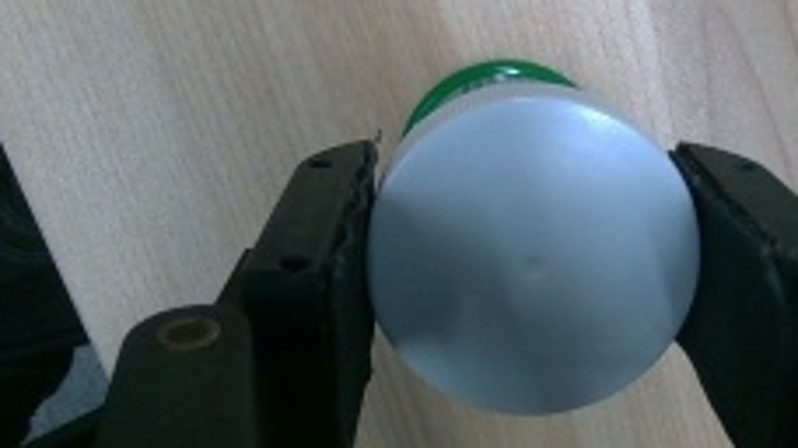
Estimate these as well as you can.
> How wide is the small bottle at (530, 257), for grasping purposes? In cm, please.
3.8 centimeters or so.
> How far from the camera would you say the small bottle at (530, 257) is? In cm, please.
The depth is 8.4 centimeters.
